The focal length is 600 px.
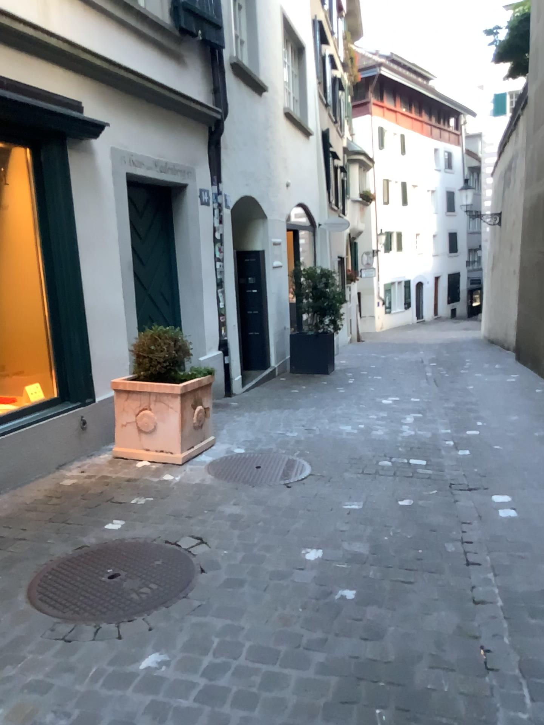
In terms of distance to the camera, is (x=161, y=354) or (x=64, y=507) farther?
(x=161, y=354)

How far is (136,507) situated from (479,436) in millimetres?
2858

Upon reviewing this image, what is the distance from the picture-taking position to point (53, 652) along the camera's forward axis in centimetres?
204

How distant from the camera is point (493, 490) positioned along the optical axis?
357 cm

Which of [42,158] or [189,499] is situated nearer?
[189,499]

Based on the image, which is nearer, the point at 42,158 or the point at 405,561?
the point at 405,561

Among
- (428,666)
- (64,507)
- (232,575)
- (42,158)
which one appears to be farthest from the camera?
(42,158)

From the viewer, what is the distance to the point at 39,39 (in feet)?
12.4

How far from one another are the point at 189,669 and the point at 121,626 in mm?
385

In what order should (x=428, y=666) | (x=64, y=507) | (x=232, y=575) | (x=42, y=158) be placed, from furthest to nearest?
(x=42, y=158) → (x=64, y=507) → (x=232, y=575) → (x=428, y=666)

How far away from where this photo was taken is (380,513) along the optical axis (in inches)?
127

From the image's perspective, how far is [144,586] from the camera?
8.19ft

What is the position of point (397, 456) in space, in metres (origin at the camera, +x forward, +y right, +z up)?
(4.33, 0.90, -0.68)

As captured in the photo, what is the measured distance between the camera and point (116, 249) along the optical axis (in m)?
4.73

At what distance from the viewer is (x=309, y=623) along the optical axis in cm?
218

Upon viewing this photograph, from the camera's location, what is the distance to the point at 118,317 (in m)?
4.81

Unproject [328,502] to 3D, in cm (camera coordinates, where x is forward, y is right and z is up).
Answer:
(342, 32, -79)

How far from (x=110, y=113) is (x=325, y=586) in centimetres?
376

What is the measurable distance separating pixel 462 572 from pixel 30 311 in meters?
3.49

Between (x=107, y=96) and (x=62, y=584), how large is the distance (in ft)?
11.6

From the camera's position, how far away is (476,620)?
220 centimetres

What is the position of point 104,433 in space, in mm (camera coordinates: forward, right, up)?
(4489, -1249, -532)

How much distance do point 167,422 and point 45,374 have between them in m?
1.20
